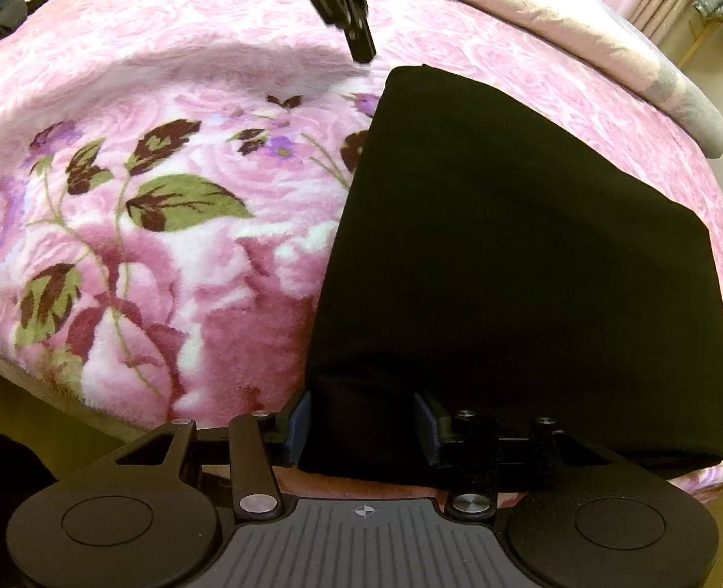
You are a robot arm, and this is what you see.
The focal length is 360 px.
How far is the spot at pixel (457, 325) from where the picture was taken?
13.8 centimeters.
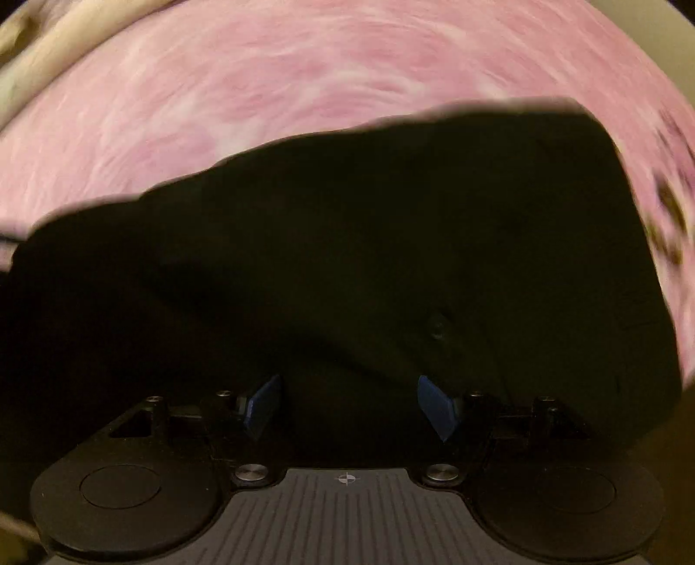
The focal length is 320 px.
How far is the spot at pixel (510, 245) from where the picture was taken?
14.5 centimeters.
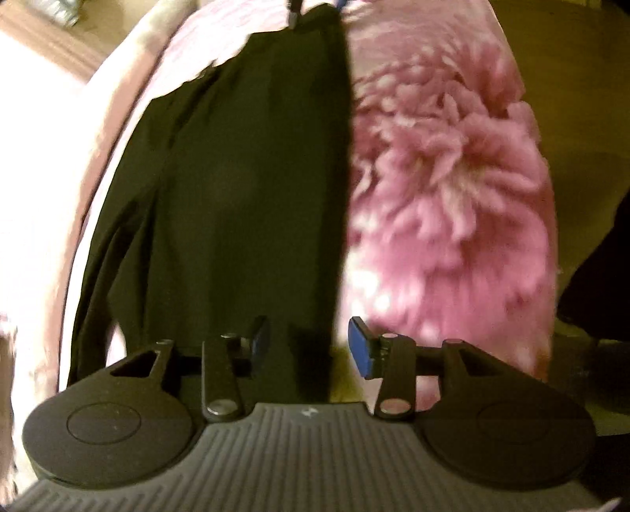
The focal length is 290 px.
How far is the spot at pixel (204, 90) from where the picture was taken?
26.9 centimeters.
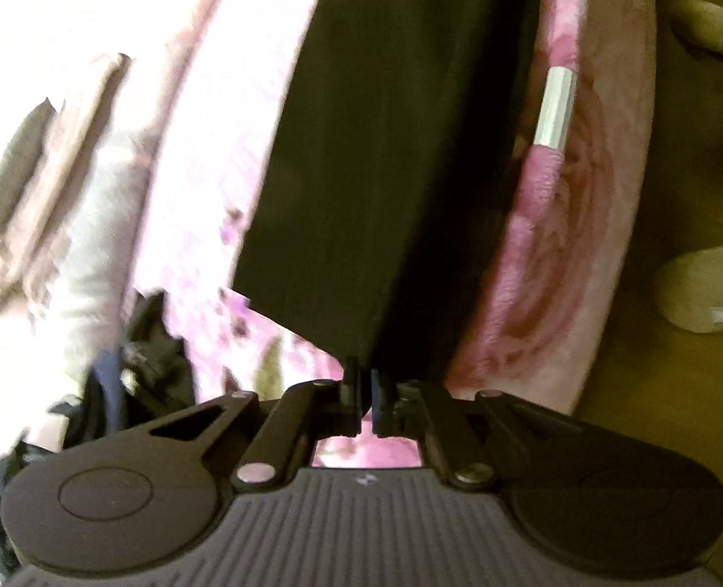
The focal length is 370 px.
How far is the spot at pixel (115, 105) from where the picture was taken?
58.9 centimeters.
